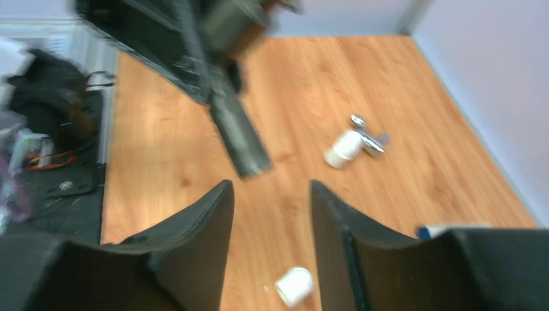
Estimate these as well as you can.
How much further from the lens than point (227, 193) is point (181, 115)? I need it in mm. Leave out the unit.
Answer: 375
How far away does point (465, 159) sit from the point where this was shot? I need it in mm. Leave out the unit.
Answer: 542
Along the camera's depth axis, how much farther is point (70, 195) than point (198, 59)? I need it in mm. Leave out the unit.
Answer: 263
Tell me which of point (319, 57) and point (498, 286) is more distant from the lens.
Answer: point (319, 57)
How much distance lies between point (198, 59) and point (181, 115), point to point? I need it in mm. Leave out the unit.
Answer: 390
